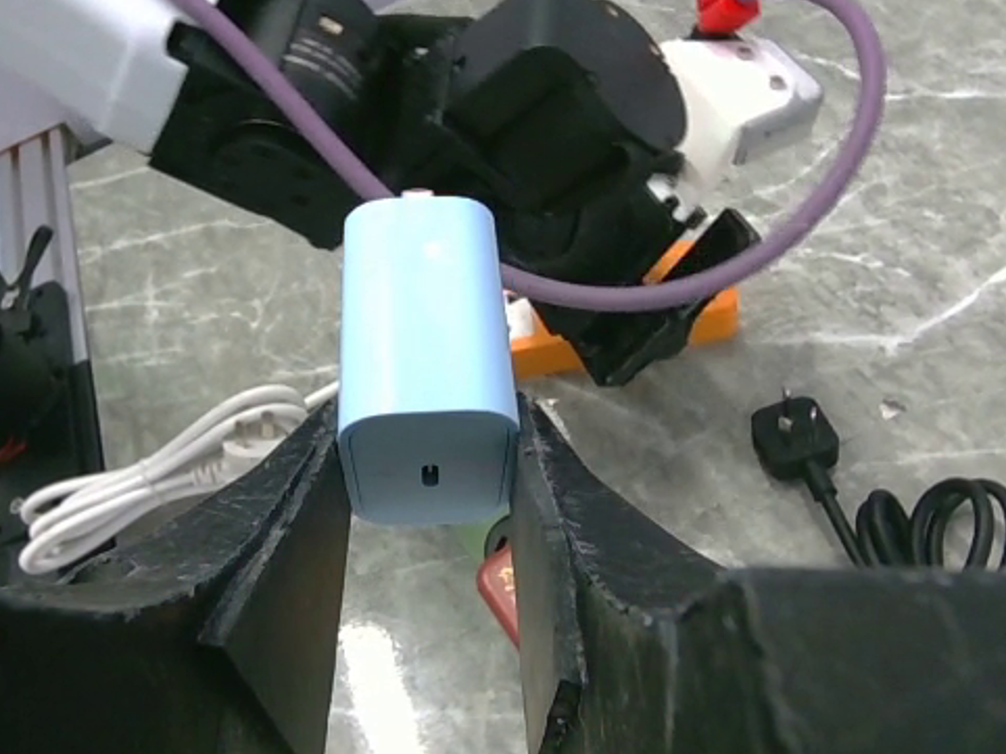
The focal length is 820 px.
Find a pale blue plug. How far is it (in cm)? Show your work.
Location: (424, 347)
Edge pixels: (339, 360), (510, 360)
Size in the image = 510 - 339 = 171 px
Physical size ~ 2.6 cm
Depth = focal length * physical size / size in the image = 820 * 2.6 / 171 = 12.5 cm
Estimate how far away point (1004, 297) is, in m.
0.431
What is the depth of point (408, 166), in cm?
27.8
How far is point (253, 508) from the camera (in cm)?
9.5
